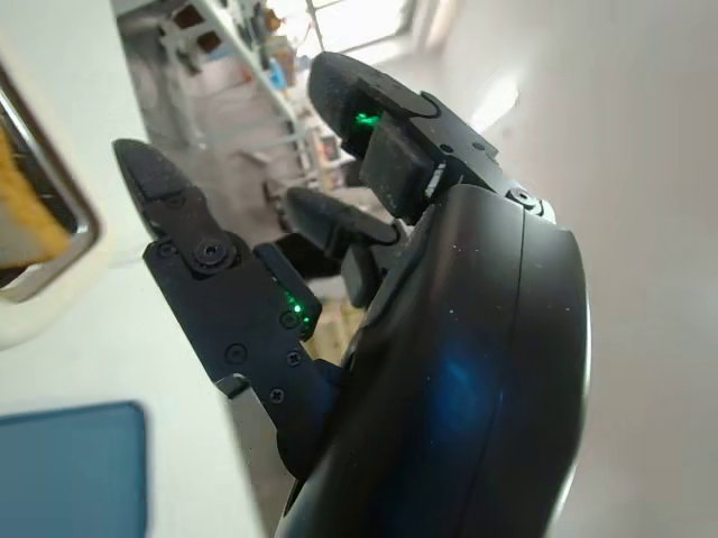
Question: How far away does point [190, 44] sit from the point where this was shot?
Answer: It's roughly 281.6cm from the lens.

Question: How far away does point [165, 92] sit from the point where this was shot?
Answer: It's roughly 246.2cm from the lens.

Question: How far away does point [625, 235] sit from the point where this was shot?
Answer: It's roughly 242.4cm from the lens.

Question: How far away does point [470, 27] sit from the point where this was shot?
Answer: It's roughly 339.3cm from the lens.

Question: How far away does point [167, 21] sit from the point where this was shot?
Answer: It's roughly 253.5cm from the lens.

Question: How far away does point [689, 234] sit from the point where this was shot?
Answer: It's roughly 207.3cm from the lens.

